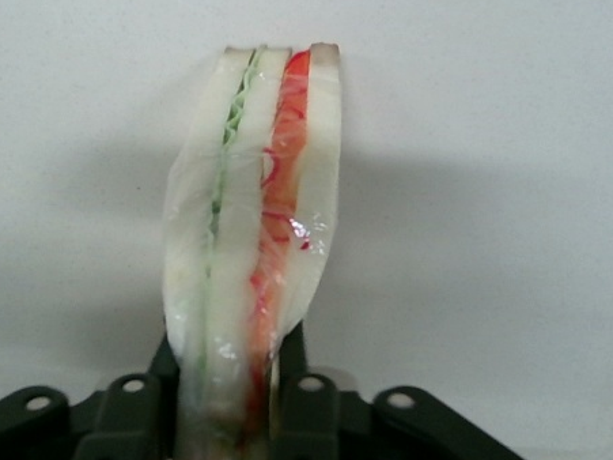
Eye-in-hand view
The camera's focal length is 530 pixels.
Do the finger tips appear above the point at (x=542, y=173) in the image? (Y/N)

N.

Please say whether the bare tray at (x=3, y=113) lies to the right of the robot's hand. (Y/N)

N

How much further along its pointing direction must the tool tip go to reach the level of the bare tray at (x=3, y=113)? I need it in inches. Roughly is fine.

2 inches forward.

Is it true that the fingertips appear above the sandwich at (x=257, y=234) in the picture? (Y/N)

N.

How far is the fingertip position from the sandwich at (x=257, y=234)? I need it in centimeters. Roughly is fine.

I estimate 5 centimeters.

